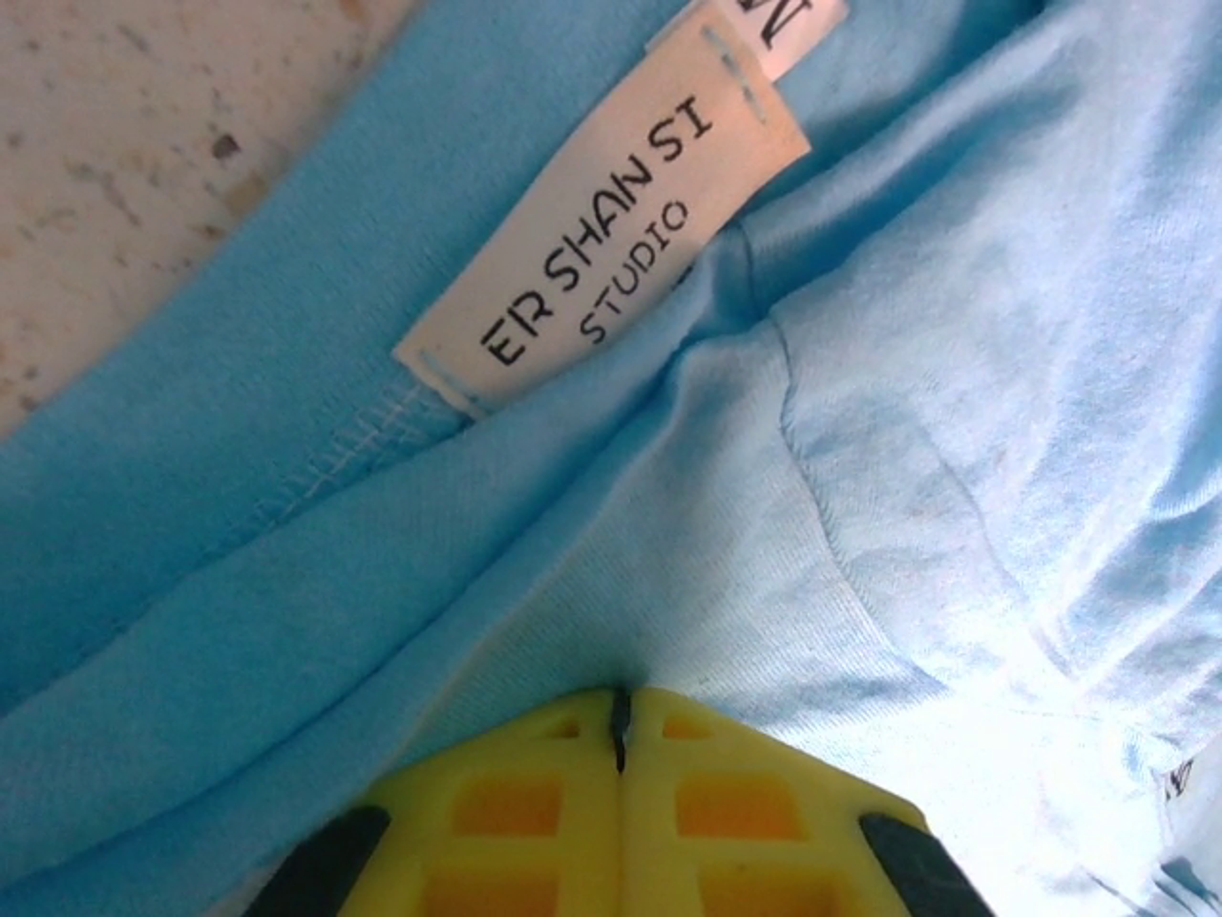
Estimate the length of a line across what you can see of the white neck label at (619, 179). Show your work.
Physical size: about 1.6 cm
Edges: (573, 133), (696, 256)
Size in pixels = sqrt((696 - 573)^2 + (256 - 133)^2) = 174 px
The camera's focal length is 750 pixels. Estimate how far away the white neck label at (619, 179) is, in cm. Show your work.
Distance from the camera = focal length * physical size / size in pixels = 750 * 1.6 / 174 = 6.9 cm
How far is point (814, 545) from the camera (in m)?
0.092
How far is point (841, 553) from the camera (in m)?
0.094
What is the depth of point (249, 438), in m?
0.061
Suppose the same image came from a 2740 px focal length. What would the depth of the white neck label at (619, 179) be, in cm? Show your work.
Distance from the camera = focal length * physical size / size in pixels = 2740 * 1.6 / 174 = 25.2 cm
